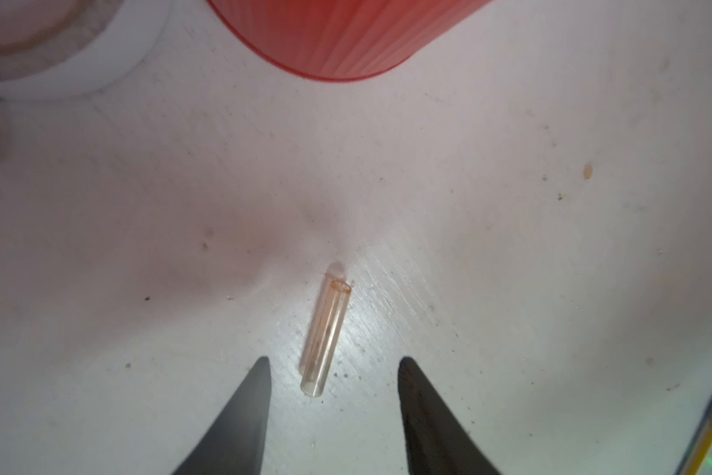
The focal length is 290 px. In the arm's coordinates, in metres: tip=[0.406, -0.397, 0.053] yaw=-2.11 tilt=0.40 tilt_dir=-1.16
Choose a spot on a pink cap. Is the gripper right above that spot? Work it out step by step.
Pink cap: pixel (324, 334)
Spot straight below the gripper: (316, 322)
Error right in the picture ≈ 0.004 m
Error up in the picture ≈ -0.006 m
Picture right, in the arm's axes = (cos(yaw), sin(yaw)) = (cos(-2.11), sin(-2.11)) = (-0.513, -0.858)
Picture up, in the arm's axes = (-sin(yaw), cos(yaw)) = (0.858, -0.513)
Move = error right · picture right + error up · picture up = 0.004 · (-0.513, -0.858) + (-0.006) · (0.858, -0.513) = (-0.007, 0.000) m
New position = tip + move = (0.406, -0.397) + (-0.007, 0.000) = (0.399, -0.397) m
Length of the move = √((-0.007)² + 0.000²) = 0.007 m
Lined up (within 0.02 m)? 0.007 < 0.02, so yes
